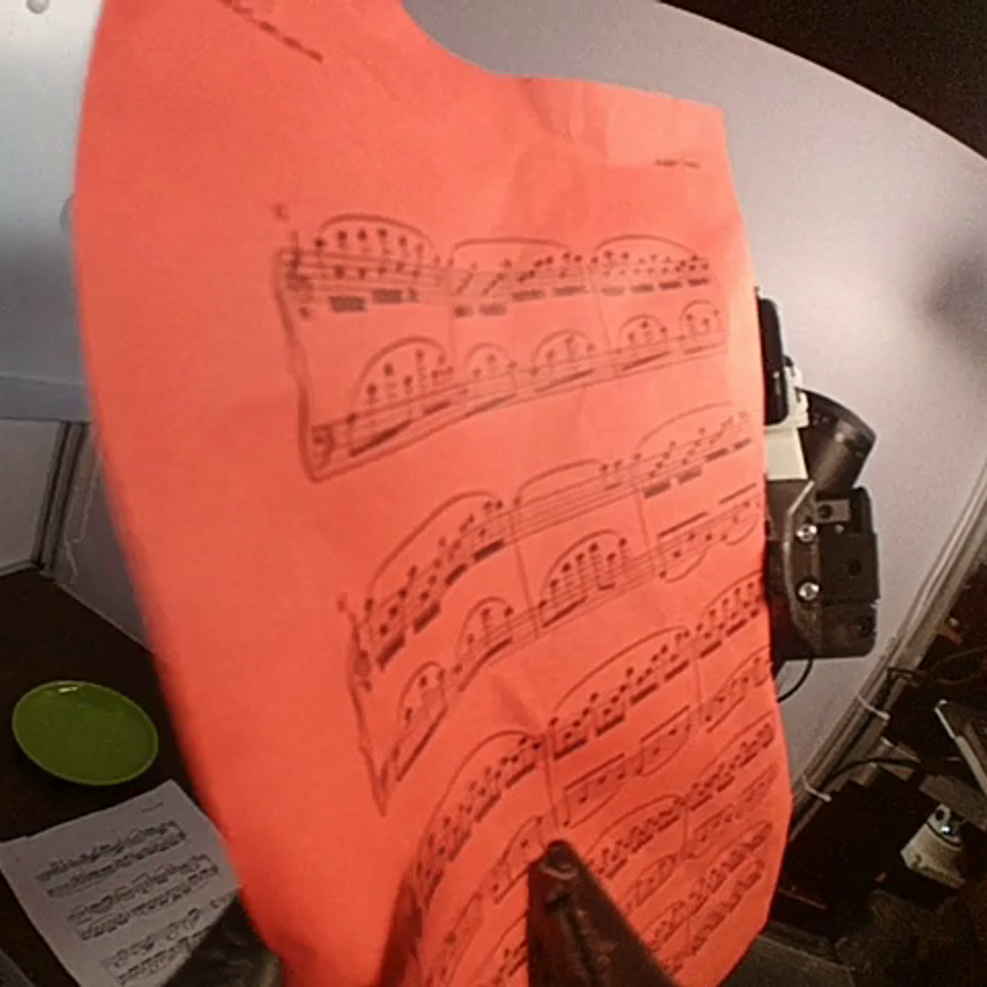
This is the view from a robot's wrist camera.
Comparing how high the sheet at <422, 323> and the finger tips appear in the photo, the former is higher.
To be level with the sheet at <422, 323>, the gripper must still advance 0.05 m.
